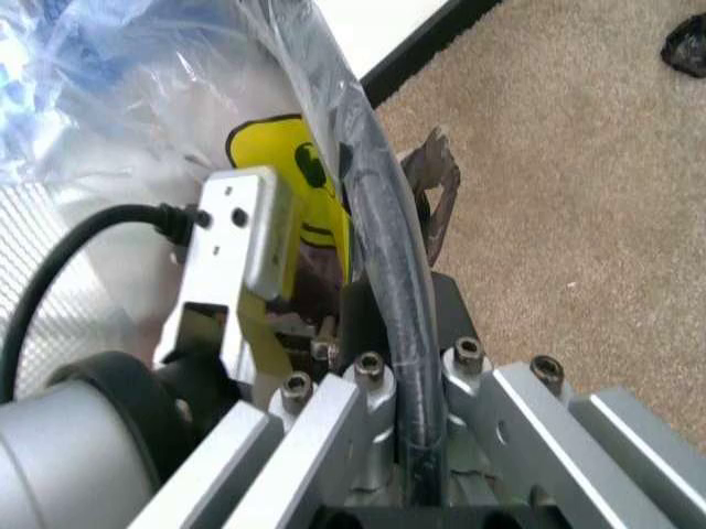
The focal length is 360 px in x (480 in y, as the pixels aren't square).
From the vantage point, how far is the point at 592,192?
1.299 ft

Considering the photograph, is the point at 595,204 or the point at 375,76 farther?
the point at 375,76

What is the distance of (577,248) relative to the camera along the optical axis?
1.281 ft

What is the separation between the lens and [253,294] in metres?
0.133

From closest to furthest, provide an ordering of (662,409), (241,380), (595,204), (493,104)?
(241,380) < (662,409) < (595,204) < (493,104)

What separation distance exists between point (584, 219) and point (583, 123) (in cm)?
9.0

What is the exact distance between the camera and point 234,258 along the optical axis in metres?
0.132

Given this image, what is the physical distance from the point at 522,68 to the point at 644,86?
0.130 metres

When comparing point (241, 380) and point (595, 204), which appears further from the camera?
point (595, 204)

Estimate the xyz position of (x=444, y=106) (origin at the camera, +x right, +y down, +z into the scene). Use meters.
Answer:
(0.128, -0.165, 0.487)

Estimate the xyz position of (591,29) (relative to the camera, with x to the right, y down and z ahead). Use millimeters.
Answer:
(295, -218, 431)

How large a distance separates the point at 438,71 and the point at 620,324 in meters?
0.324

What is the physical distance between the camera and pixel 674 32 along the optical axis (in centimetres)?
39.3

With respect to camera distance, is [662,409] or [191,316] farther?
[662,409]

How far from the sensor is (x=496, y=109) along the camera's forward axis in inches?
18.02

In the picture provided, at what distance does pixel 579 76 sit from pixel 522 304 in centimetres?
22.1

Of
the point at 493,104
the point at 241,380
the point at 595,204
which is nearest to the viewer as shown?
the point at 241,380

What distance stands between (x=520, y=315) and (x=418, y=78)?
0.282m

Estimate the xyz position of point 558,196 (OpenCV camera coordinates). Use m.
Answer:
(0.240, -0.061, 0.409)

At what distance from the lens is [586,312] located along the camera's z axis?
37.4 cm

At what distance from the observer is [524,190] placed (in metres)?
0.425

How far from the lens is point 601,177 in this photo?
1.297 feet

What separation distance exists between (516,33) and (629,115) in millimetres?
155
